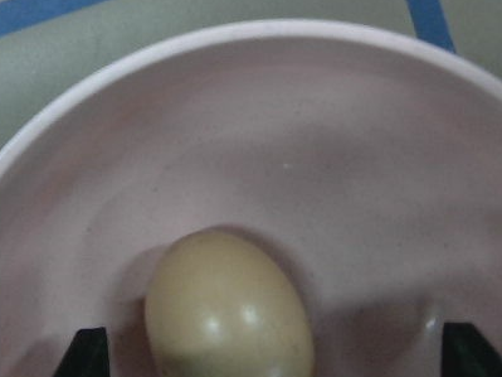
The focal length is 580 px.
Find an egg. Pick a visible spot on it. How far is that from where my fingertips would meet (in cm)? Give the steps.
Where the fingertips would meet: pixel (271, 345), depth ≈ 16.0 cm
Egg: pixel (229, 336), depth ≈ 14.4 cm
Ahead = object depth − fingertip depth = 14.4 − 16.0 = -1.6 cm
Right of the fingertips ≈ -1.2 cm
Down from the fingertips ≈ -0.8 cm
Straight-line distance = √(ahead² + right² + down²) = √((-1.6)² + (-1.2)² + (-0.8)²) = 2.2 cm
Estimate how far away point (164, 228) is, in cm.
17.3
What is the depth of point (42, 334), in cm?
15.3
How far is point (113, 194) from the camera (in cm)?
16.3
